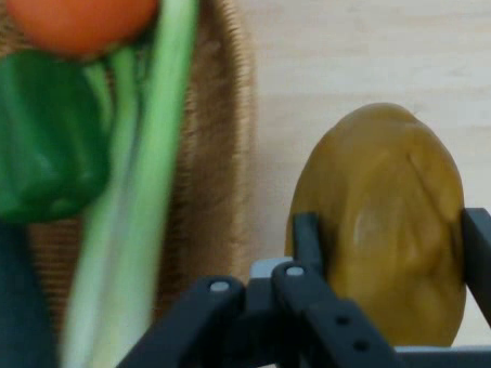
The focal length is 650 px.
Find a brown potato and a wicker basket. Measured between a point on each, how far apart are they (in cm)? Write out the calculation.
Brown potato: pixel (387, 220), depth: about 17.8 cm
Wicker basket: pixel (214, 128), depth: about 38.7 cm
Gap across the image: about 8.0 cm
Depth gap = 38.7 - 17.8 = 20.9 cm
Distance = sqrt(gap across the image^2 + depth gap^2) = sqrt(8.0^2 + 20.9^2) = 22.4 cm
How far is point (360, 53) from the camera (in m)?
0.40
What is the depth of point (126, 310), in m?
0.34
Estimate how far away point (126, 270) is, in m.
0.35
